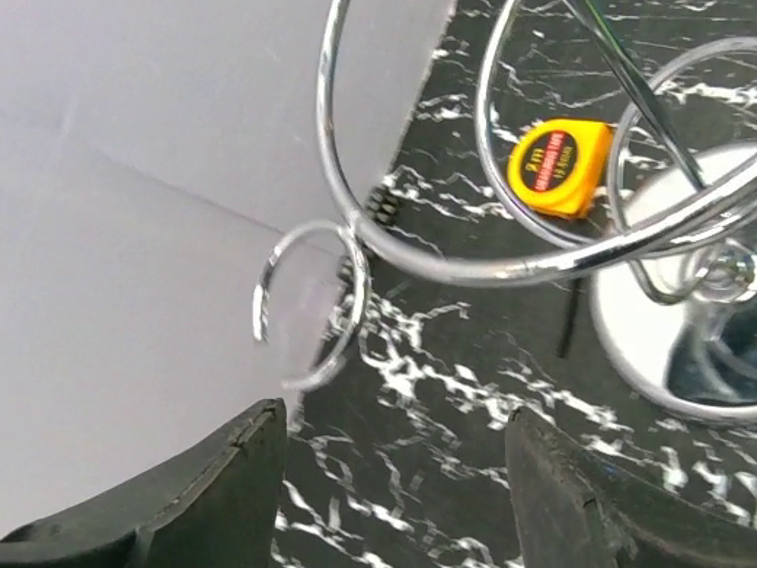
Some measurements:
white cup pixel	No white cup in this image.
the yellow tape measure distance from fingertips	27.8 cm.
